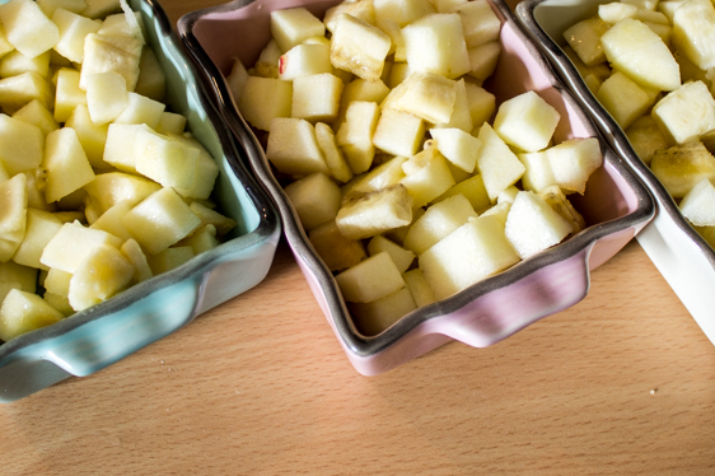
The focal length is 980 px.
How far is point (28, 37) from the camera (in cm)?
29.7
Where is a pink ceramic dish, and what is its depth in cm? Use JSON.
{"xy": [514, 75], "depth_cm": 32.1}
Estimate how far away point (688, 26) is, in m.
0.314
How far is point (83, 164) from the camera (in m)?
0.288
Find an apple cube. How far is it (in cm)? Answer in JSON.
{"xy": [467, 256], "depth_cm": 27.9}
